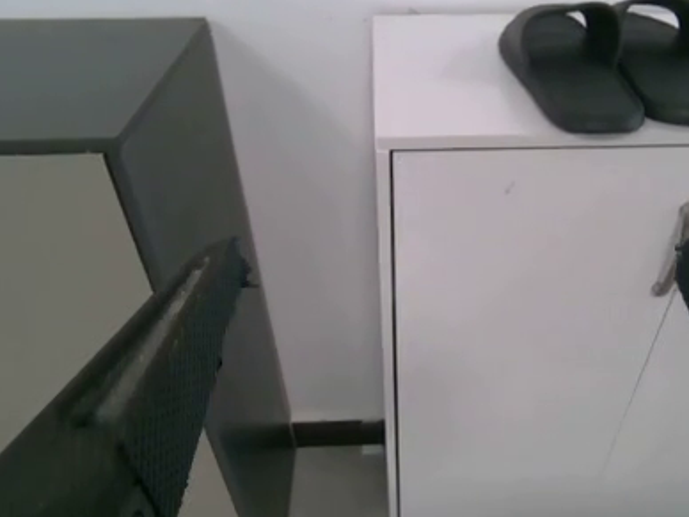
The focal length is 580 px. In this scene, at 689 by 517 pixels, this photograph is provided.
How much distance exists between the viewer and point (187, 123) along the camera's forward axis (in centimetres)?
48.0

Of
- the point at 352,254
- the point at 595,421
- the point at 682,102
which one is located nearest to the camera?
the point at 682,102

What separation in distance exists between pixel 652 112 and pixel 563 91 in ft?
0.189

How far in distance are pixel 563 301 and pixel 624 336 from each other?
0.245 feet

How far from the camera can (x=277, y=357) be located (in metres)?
0.825

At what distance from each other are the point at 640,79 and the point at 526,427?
32.5 centimetres

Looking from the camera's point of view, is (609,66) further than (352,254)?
No

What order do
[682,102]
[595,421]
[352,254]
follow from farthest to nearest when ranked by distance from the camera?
[352,254]
[595,421]
[682,102]

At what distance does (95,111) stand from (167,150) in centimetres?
5.9

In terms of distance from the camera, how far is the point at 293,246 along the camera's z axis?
708 mm

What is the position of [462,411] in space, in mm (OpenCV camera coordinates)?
(107, 138, 514)

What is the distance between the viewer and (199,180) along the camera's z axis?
507mm

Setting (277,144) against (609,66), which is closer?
(609,66)

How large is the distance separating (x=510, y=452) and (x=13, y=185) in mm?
470

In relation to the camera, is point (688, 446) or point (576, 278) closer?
point (576, 278)

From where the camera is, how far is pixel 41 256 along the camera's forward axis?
1.338 ft

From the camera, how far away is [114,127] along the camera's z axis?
14.42 inches

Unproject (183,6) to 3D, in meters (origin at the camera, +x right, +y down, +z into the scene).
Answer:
(-0.138, -0.221, 0.541)

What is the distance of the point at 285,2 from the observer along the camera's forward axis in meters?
0.536

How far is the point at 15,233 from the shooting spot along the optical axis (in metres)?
0.398

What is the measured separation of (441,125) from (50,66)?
0.290 m

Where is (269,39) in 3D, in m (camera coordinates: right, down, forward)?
(-0.067, -0.201, 0.557)

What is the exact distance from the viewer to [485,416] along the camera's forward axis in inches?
20.44
